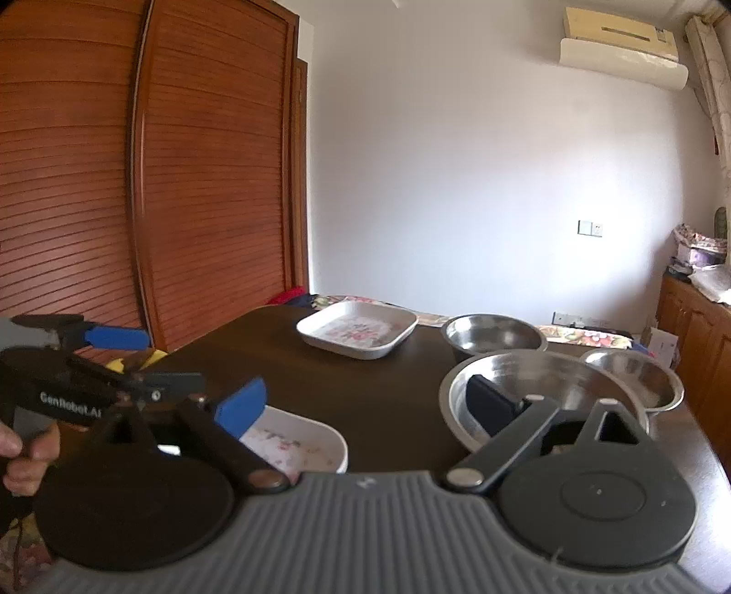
What is the Euclidean distance between the spot at 262,153 and the spot at 376,126? (Unit: cm)
Answer:
118.0 centimeters
Compute the depth of the spot at 222,258 in camera coordinates. (Unit: cm)
Answer:
103.5 centimeters
Depth to the spot at 262,153, please. (Unit: cm)
Answer:
113.2 centimeters
Tell me the distance from the camera to the spot at 427,156. (Unit: cm)
Answer:
195.9 centimeters
